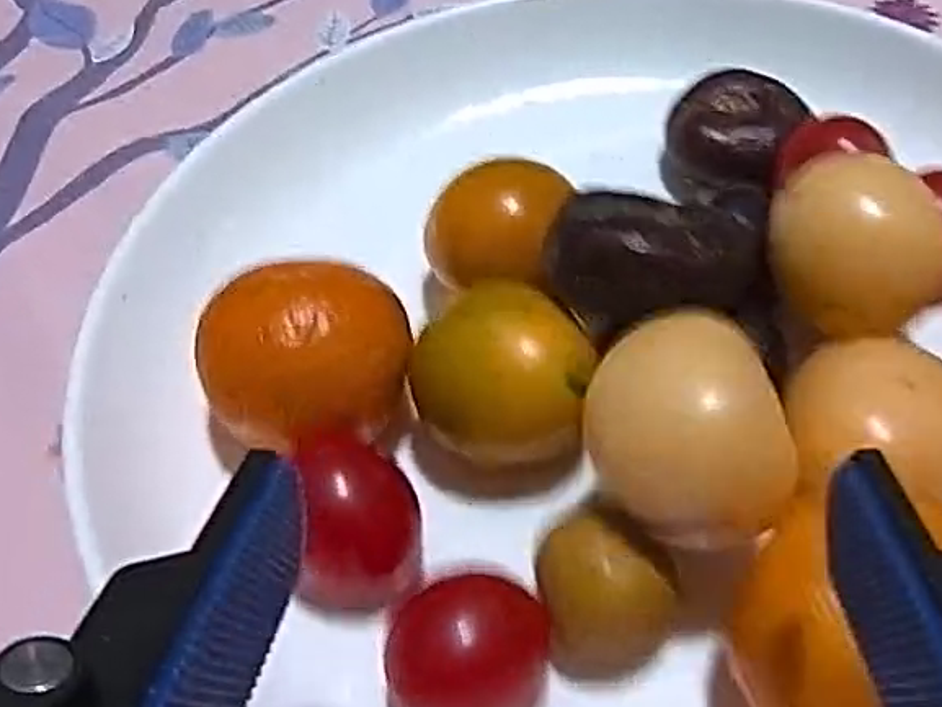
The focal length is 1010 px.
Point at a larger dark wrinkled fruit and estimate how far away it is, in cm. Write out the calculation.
Location: (626, 253)
Edge pixels: (544, 258), (754, 288)
Size in the image = √((754 - 544)² + (288 - 258)²) = 212 px
Actual size ≈ 4.3 cm
Distance from the camera = focal length · actual size / size in the image = 1010 · 4.3 / 212 = 20.5 cm
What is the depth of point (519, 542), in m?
0.199
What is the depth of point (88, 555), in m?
0.163
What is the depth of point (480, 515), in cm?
20.4
